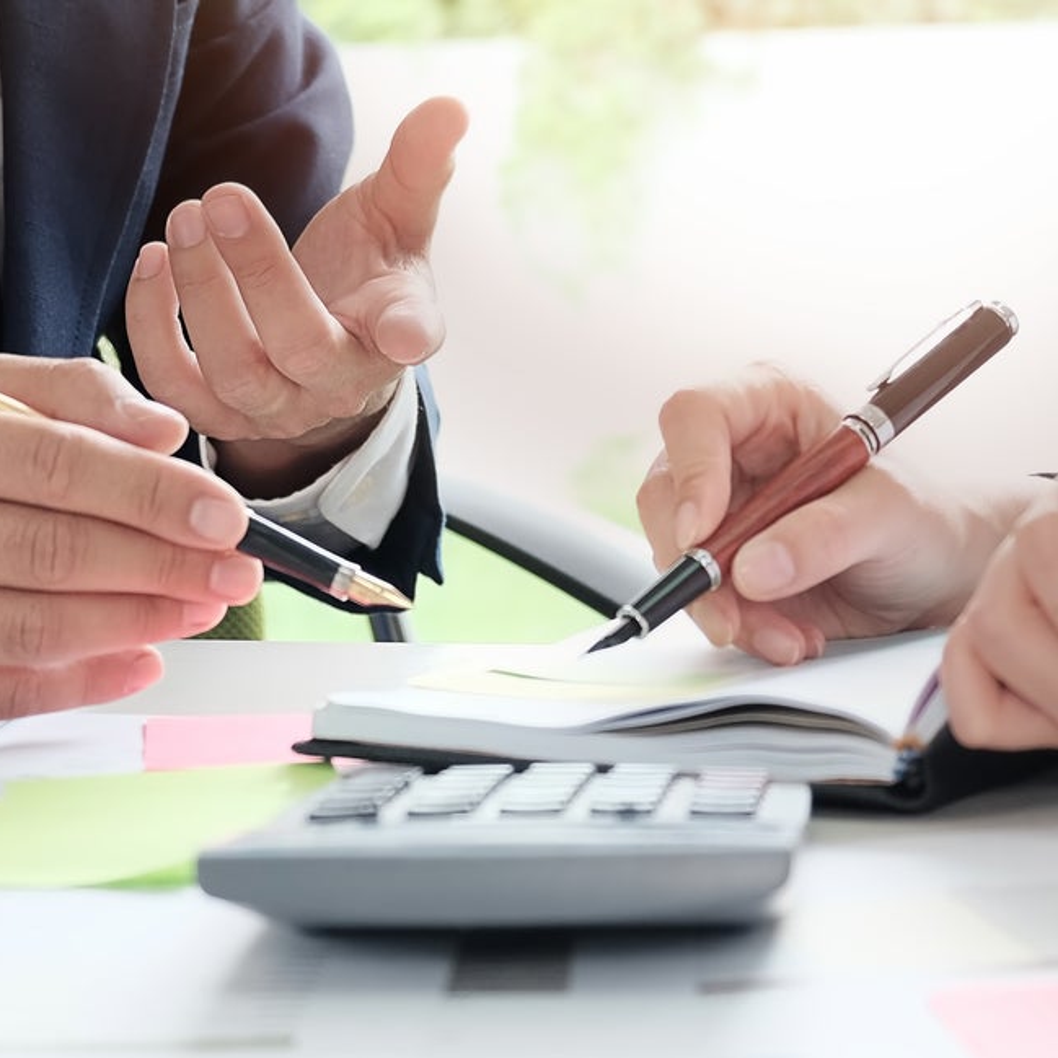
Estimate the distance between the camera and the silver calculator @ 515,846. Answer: Approx. 43.4 centimeters
